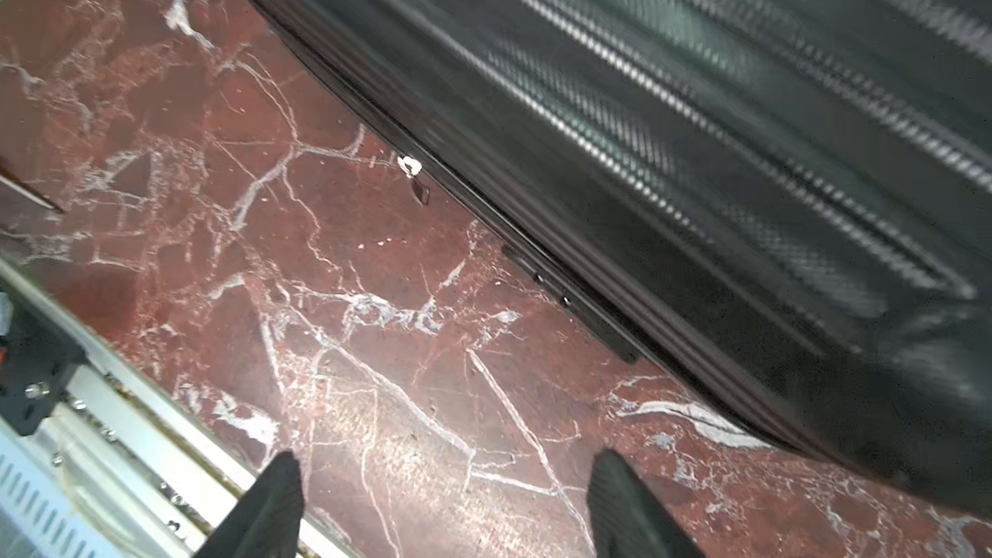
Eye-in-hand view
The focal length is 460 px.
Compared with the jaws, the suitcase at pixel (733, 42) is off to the right.
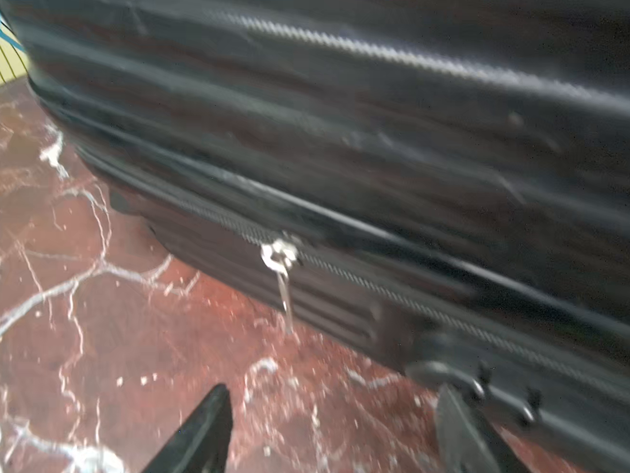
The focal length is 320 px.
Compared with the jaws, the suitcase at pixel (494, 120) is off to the right.
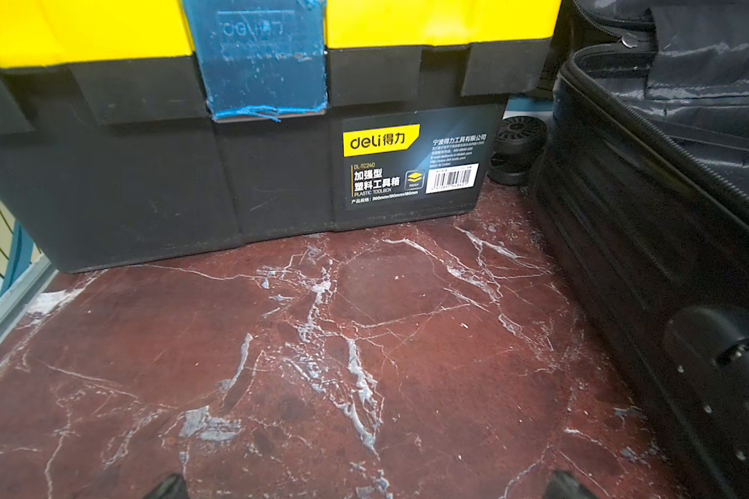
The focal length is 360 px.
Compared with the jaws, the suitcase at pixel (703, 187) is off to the right.
